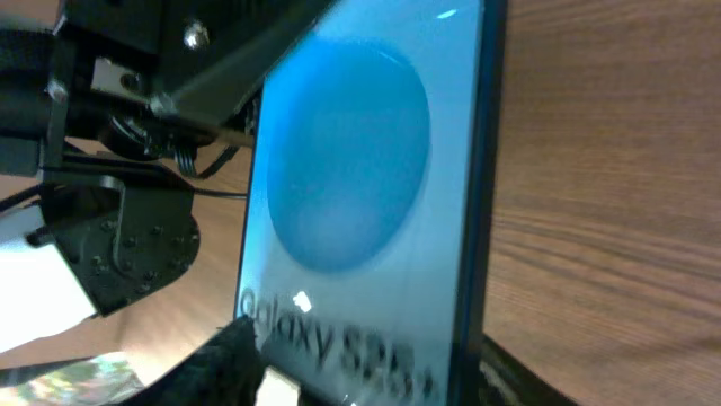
What distance is point (x=77, y=125) from the camera at? No need to be exact. Tell me briefly. -> Along the camera's viewing axis, point (x=77, y=125) is 7 in out.
So is point (x=640, y=69) further from the camera than 20 in, would you say? -> No.
Where along the depth axis is point (x=391, y=20), counting from the camera? No need to be exact. Tell me briefly. -> From where the picture was taken, point (x=391, y=20) is about 3 in away.
Tell me if point (x=478, y=192) is nearer to the camera than 4.5 in. -> Yes.
